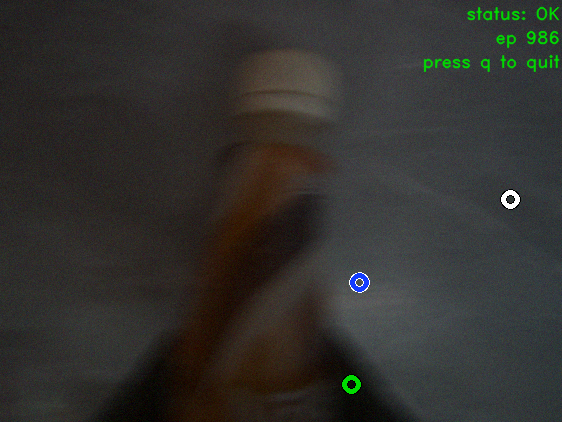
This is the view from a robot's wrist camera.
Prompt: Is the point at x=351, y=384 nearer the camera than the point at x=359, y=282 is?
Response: Yes.

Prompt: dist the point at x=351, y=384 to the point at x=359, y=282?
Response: 68 mm.

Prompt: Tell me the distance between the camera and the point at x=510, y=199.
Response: 133 mm.

